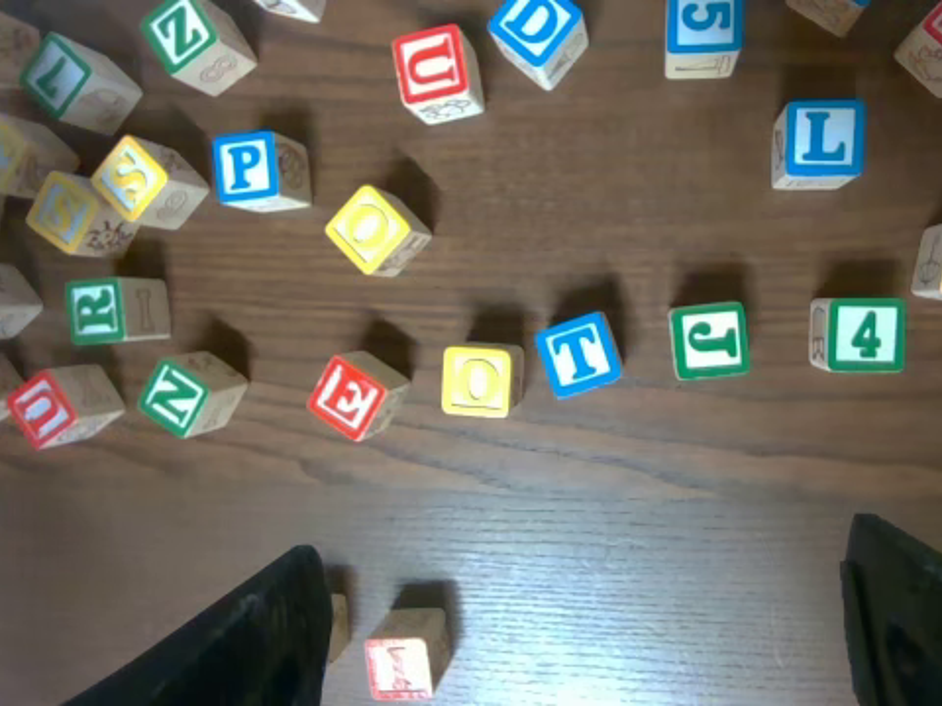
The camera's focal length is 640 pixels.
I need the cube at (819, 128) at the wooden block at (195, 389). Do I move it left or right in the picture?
left
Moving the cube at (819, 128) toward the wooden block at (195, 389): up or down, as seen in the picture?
down
